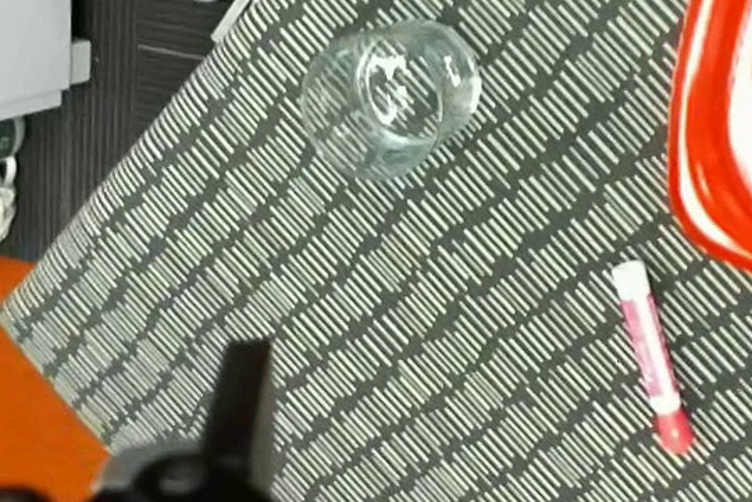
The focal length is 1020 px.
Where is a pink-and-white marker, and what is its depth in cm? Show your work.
Position in the image: (631, 273)
Endpoints: (625, 262), (681, 453)
Size in the image = sqrt((681 - 625)^2 + (453 - 262)^2) = 199 px
Physical size: about 12.5 cm
Distance = focal length * physical size / size in the image = 1020 * 12.5 / 199 = 64.1 cm
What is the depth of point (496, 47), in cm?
59.3
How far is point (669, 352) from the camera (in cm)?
61.3
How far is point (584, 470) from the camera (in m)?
0.657
